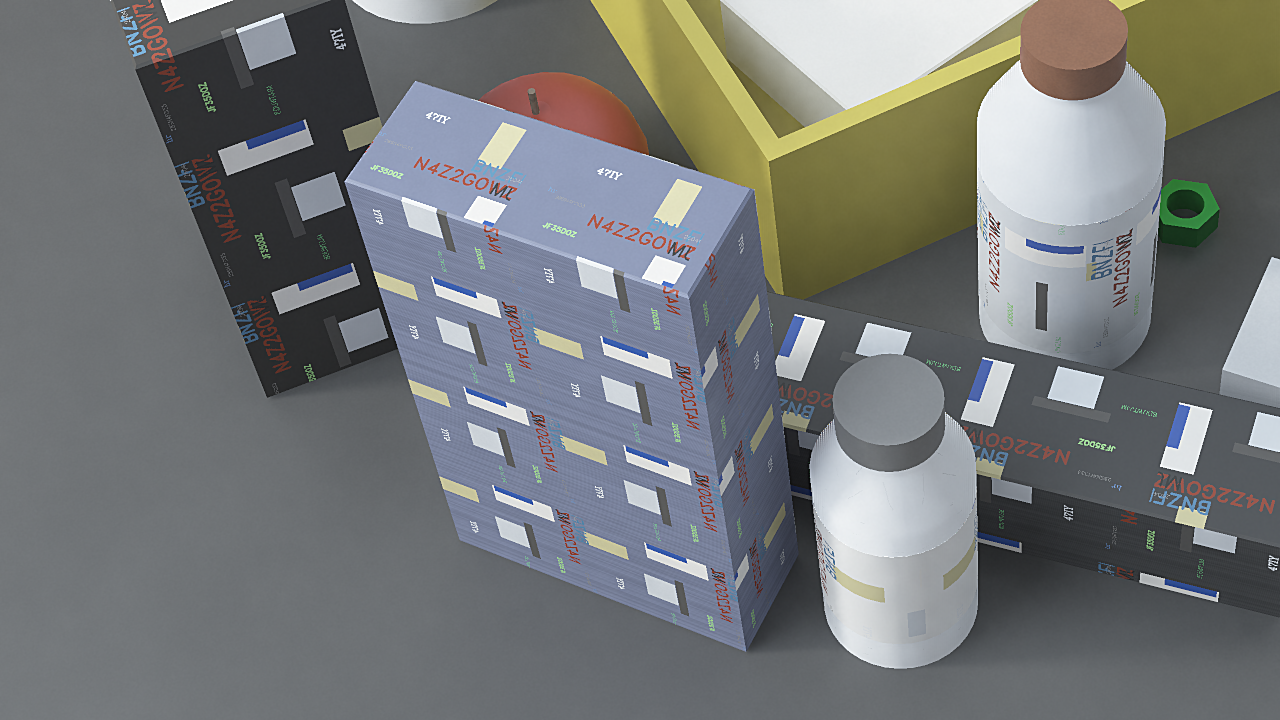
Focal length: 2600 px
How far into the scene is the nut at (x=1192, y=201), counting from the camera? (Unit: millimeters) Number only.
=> 856
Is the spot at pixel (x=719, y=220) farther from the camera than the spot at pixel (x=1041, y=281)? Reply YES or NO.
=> NO
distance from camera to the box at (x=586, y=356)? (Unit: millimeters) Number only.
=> 685
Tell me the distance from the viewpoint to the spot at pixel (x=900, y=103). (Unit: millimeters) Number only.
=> 802
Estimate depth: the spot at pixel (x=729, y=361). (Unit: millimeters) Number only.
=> 681
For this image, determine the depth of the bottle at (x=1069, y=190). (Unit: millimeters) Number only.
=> 751
